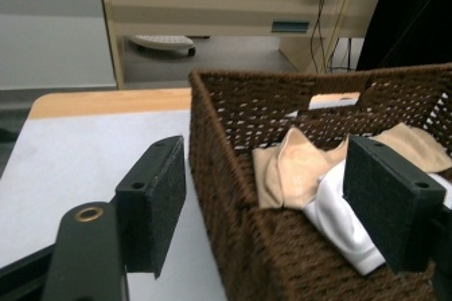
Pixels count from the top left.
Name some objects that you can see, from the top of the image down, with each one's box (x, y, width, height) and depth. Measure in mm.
- beige cloth: [253, 124, 199, 86], 327 mm
- white cloth: [303, 160, 82, 115], 289 mm

